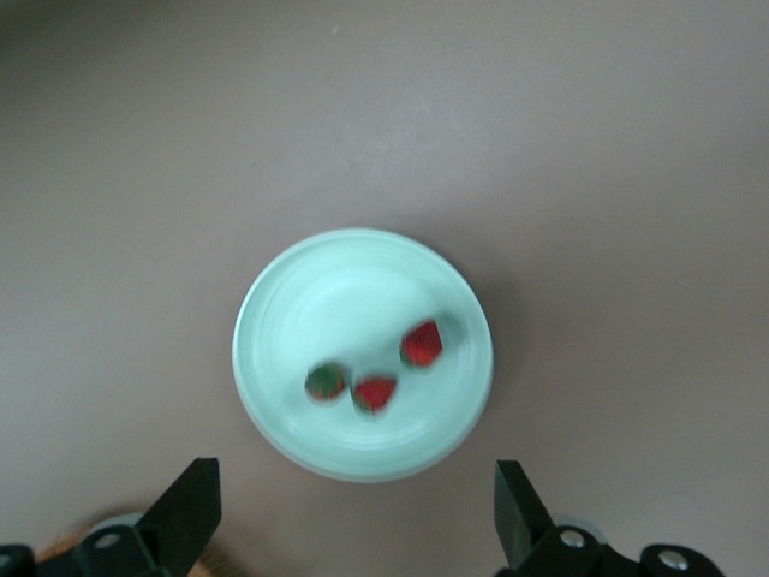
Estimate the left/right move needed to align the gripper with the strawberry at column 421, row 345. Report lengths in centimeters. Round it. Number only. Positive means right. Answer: 3
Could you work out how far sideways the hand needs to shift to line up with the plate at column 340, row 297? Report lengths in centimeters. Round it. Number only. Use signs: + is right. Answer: -3
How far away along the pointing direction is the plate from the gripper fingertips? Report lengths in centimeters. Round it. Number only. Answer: 20
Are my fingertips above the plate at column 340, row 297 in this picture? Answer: no
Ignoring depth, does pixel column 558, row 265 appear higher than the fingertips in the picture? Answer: yes
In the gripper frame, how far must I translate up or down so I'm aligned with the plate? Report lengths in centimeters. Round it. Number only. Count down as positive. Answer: -4
